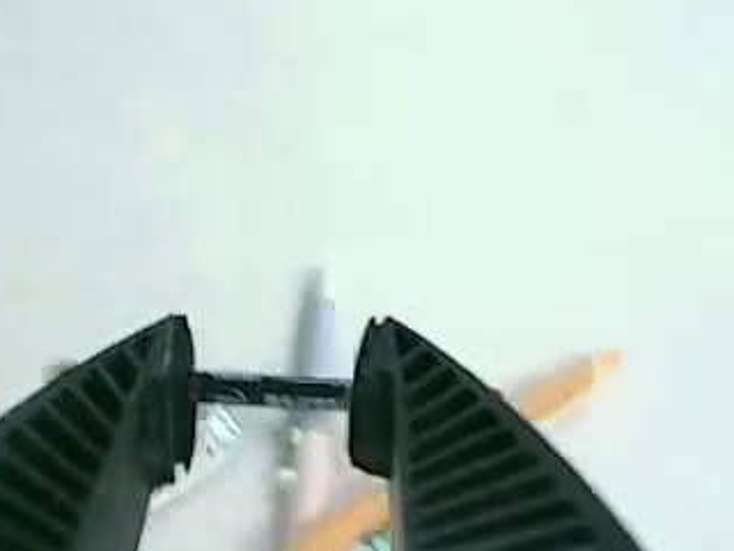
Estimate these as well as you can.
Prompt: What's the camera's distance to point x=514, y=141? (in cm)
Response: 40.2 cm.

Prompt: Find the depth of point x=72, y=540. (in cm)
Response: 9.5 cm.

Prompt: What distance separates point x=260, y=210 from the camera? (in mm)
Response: 363 mm.

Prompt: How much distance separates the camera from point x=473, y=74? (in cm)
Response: 41.1 cm.

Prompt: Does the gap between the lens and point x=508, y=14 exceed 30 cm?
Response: Yep.

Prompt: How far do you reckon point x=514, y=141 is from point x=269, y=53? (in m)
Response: 0.100 m.

